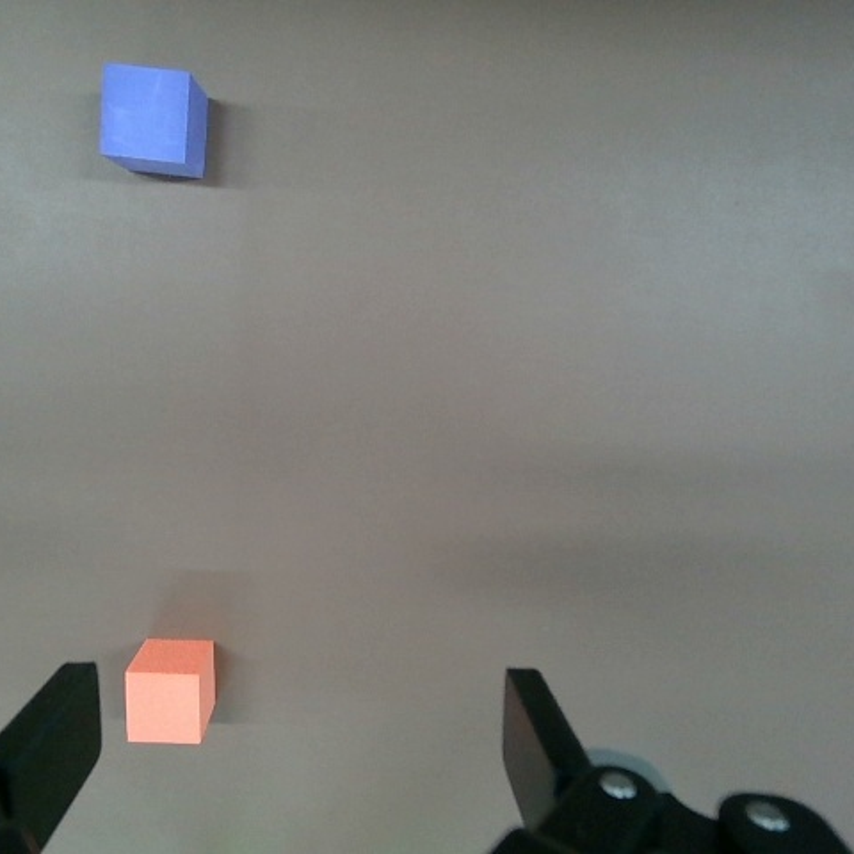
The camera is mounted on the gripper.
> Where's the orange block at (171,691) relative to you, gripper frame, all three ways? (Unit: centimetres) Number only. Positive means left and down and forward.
[13.2, 19.6, 37.1]
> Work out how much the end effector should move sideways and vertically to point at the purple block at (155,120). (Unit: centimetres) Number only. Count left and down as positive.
[12.2, -23.6]
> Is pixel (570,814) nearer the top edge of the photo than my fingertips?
no
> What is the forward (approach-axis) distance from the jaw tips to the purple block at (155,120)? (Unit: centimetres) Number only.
33.9
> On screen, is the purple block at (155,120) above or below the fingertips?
above
